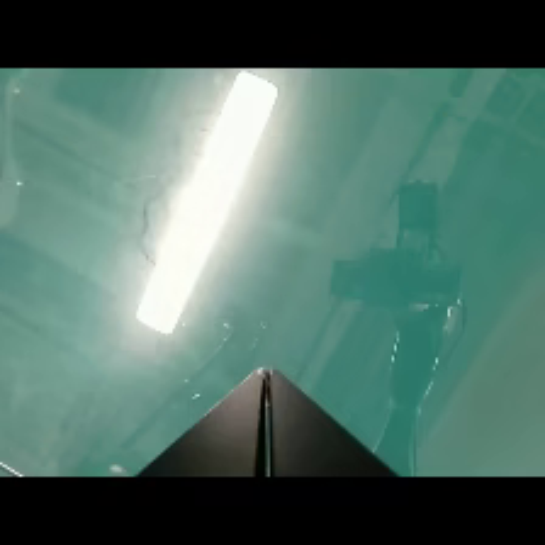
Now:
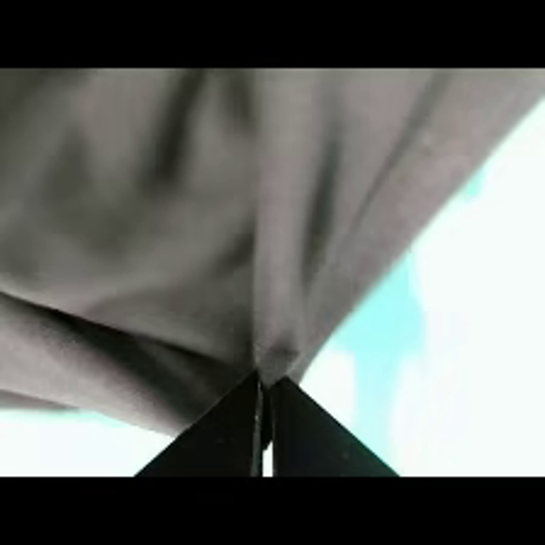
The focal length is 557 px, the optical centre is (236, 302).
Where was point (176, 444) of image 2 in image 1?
on the gripper
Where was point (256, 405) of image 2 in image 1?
on the gripper
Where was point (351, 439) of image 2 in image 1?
on the gripper
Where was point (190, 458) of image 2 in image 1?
on the gripper
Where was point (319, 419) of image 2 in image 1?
on the gripper
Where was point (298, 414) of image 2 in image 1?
on the gripper
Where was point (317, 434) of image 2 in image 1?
on the gripper
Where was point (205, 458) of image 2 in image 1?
on the gripper
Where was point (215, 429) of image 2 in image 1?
on the gripper
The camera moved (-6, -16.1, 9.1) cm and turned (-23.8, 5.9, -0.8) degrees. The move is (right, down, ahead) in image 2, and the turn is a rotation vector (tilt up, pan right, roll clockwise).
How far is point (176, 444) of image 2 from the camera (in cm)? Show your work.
Match in image 1: it moves with the camera, so can't triangulate
Depth by eye ≈ 11.6 cm
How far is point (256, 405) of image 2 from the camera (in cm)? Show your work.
Match in image 1: it moves with the camera, so can't triangulate
Depth by eye ≈ 13.9 cm
